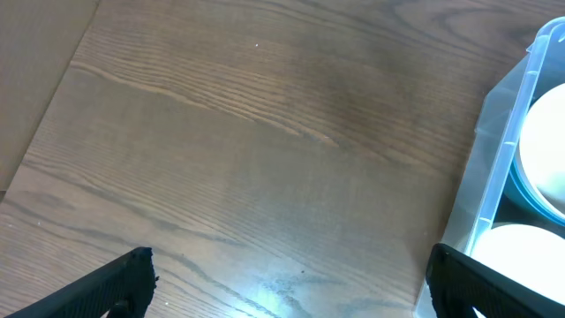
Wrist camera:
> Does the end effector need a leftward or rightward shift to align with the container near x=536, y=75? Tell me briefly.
Easy: right.
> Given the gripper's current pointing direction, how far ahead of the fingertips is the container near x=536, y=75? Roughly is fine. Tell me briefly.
Close to 22 cm.
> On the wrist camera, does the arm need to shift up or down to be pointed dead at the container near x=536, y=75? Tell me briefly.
Nudge it up.
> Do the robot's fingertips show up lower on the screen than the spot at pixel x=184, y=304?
No.
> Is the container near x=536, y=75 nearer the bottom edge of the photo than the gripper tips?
No.
